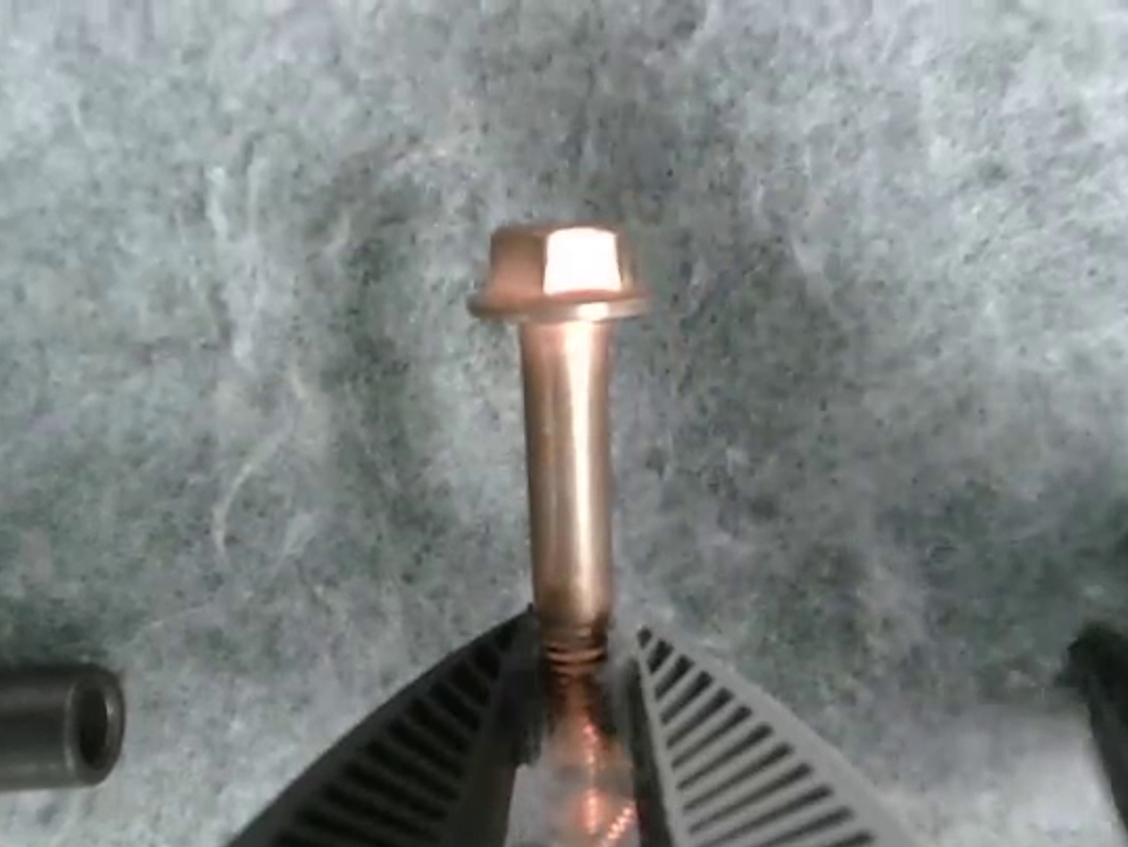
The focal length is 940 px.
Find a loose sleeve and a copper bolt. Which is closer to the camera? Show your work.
Loose sleeve: at (22, 726), depth ~ 13.3 cm
Copper bolt: at (569, 464), depth ~ 10.5 cm
Compare the depths: 10.5 < 13.3
Answer: copper bolt
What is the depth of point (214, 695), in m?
0.15
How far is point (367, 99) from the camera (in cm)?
14.1
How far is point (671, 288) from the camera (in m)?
0.15
